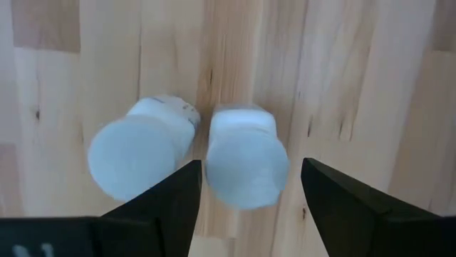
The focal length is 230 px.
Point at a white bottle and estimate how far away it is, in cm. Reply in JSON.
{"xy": [247, 163], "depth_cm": 10.6}
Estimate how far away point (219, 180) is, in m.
0.10
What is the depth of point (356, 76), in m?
0.18
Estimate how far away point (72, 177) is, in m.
0.19
